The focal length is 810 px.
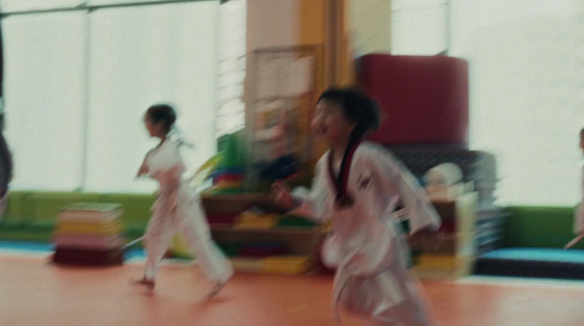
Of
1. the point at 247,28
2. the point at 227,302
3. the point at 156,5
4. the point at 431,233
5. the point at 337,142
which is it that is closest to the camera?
the point at 337,142

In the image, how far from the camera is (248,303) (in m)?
5.31

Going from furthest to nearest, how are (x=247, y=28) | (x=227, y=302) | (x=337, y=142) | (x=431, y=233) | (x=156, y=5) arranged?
(x=156, y=5)
(x=247, y=28)
(x=431, y=233)
(x=227, y=302)
(x=337, y=142)

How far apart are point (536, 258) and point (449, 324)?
2708mm

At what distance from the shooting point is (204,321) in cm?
450

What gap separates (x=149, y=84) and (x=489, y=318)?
577 centimetres

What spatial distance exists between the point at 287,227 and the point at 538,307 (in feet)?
8.75

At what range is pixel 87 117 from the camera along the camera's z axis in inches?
386

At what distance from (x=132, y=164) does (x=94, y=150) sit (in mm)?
572

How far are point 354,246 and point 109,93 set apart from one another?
22.5ft

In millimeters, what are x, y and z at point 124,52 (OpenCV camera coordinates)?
(-1981, -1311, 9644)

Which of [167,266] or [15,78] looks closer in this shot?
[167,266]

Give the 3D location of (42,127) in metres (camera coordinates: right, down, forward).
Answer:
(-3.10, -0.44, 10.11)

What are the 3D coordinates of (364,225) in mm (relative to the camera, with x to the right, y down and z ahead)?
(307, 266, 3449)

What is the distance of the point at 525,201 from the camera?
8.21 metres

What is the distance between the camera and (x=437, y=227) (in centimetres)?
361

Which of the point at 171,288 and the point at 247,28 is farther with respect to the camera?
the point at 247,28

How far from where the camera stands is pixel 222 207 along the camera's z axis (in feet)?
24.8

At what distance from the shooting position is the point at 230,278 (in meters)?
6.75

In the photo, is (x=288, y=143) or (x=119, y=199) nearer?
(x=288, y=143)

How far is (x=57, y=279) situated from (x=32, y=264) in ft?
4.03

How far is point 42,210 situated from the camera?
974 centimetres

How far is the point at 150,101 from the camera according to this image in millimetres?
9481
